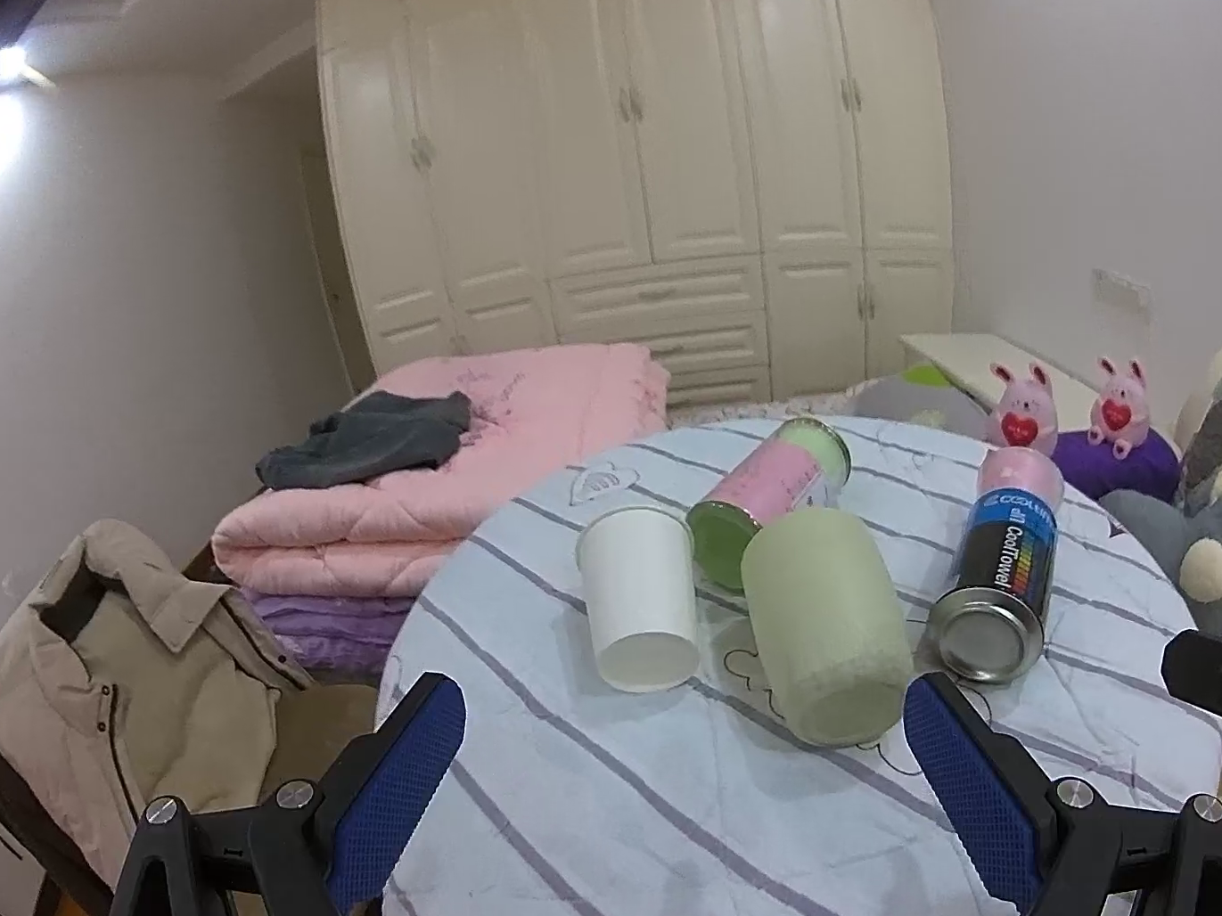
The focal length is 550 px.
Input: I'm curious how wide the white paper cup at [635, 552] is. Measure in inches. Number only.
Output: 2.2
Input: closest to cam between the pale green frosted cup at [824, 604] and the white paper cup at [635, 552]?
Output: pale green frosted cup
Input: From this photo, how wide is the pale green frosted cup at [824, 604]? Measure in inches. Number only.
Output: 2.7
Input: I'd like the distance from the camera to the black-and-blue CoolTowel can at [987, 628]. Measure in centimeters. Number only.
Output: 23.1
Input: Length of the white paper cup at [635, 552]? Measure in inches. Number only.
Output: 4.0
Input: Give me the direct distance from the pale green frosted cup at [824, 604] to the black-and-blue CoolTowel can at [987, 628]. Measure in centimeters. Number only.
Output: 8.6
